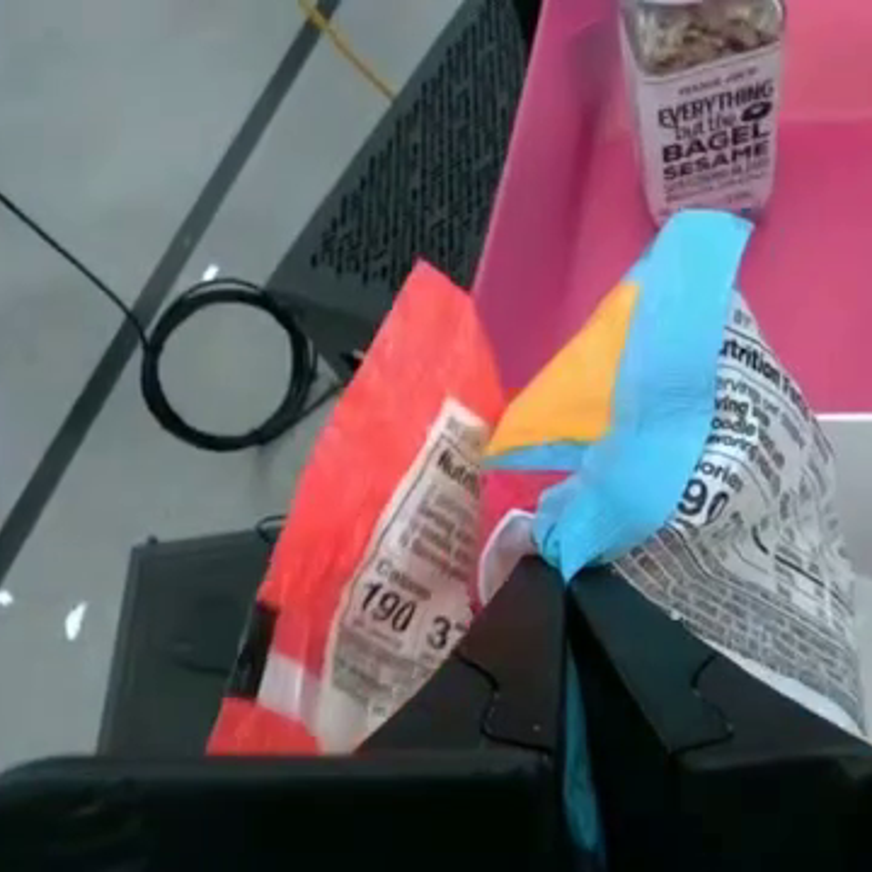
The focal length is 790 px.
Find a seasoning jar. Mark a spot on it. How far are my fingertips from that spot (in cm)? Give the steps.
Where the fingertips would meet: at (549, 580), depth ≈ 11.0 cm
Seasoning jar: at (701, 98), depth ≈ 23.3 cm
Ahead = object depth − fingertip depth = 23.3 − 11.0 = 12.3 cm
Right of the fingertips ≈ 5.7 cm
Down from the fingertips ≈ -12.2 cm
Distance = √(ahead² + right² + down²) = √(12.3² + 5.7² + (-12.2)²) = 18.2 cm
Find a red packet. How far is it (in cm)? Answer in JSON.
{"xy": [386, 546], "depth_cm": 12.1}
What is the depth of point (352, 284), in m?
0.708
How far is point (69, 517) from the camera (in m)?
1.397
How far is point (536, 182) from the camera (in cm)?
25.6
